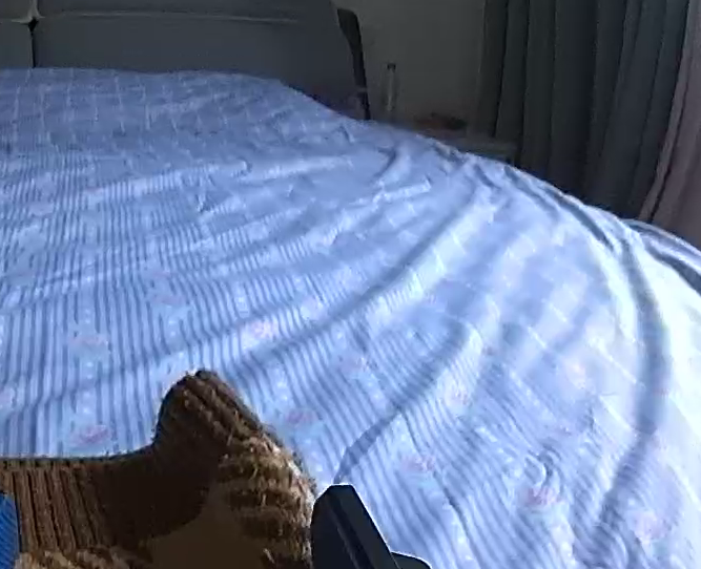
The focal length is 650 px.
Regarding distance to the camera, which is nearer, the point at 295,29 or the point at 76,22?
the point at 76,22

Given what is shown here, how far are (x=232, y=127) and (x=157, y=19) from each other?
2.175 ft

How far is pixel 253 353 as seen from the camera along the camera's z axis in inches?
14.77

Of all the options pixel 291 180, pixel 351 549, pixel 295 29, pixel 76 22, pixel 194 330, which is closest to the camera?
pixel 351 549

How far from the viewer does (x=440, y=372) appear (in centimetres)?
39.0

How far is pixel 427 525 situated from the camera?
272 millimetres

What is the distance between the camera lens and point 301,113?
1.332 m

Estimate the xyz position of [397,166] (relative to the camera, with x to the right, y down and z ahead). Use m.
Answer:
(0.082, -0.191, 1.051)

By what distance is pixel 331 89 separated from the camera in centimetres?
178.9

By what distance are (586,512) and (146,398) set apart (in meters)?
0.232

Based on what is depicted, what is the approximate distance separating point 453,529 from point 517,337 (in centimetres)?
21.1

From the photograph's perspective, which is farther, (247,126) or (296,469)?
(247,126)

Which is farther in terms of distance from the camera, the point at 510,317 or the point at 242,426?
the point at 510,317

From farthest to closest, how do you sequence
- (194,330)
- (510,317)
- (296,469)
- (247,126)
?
(247,126), (510,317), (194,330), (296,469)

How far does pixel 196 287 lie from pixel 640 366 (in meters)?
0.331

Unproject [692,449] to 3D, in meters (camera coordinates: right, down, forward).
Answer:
(0.218, 0.093, 0.352)

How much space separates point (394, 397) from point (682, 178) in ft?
4.981

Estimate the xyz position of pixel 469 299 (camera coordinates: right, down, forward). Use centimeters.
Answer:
(9.5, 1.1, 50.9)

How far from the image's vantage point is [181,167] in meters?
0.801

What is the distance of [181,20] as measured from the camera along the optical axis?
5.297 ft

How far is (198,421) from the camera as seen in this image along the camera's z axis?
221 millimetres

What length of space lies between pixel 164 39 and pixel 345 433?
5.014ft

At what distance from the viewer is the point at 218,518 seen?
0.638 ft
